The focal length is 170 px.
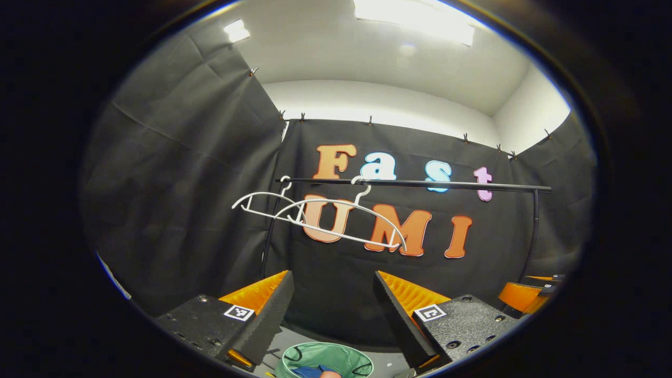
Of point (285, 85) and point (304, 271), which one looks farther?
point (285, 85)

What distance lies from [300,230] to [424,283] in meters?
0.847

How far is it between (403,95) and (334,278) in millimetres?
2414

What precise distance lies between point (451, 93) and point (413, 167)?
1.879 meters

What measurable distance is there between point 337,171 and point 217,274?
1037 millimetres

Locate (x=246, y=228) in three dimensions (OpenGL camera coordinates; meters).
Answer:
(-0.575, -0.289, -0.956)

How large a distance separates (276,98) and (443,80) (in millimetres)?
2381

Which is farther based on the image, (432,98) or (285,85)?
(285,85)

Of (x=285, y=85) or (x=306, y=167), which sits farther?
(x=285, y=85)

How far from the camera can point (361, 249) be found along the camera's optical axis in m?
0.881

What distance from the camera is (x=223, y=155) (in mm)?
712

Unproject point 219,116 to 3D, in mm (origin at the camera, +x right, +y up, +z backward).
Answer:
(-562, 400, -604)

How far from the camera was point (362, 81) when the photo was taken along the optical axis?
194.3cm

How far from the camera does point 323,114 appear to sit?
51.41 inches

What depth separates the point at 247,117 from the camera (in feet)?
2.696

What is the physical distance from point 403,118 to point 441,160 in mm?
1046

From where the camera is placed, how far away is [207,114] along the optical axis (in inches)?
20.65

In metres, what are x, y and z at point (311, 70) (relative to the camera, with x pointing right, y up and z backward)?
(-0.346, 1.894, -1.805)

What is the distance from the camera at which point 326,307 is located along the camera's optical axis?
0.811 m

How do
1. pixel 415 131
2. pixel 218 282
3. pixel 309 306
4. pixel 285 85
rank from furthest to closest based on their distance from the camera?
pixel 285 85 > pixel 415 131 > pixel 309 306 > pixel 218 282

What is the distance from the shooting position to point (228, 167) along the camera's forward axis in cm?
76.4

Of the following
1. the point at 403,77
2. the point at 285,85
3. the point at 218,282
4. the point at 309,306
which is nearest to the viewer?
the point at 218,282

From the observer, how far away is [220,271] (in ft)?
2.197
